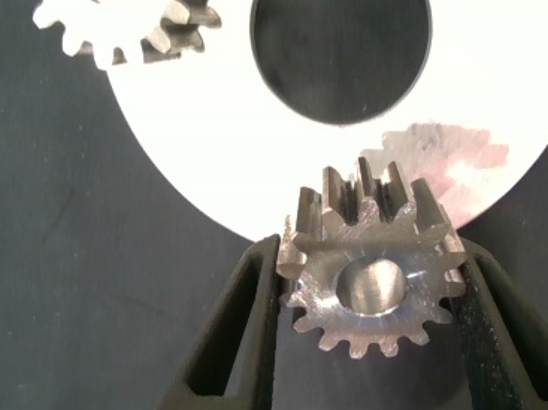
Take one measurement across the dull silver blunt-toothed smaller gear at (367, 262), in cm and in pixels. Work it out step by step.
Actual span ≈ 4.4 cm
Endpoints: (326, 169), (400, 336)
Span in the image = √((400 - 326)² + (336 - 169)²) = 183 px
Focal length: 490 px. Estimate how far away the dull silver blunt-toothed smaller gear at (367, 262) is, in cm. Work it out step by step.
Distance = focal length · actual span / span in the image = 490 · 4.4 / 183 = 11.8 cm
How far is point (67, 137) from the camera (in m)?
0.16
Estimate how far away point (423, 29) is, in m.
0.14
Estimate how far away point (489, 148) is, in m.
0.15
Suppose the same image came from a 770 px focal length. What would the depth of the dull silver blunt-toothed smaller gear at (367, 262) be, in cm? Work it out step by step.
Distance = focal length · actual span / span in the image = 770 · 4.4 / 183 = 18.5 cm
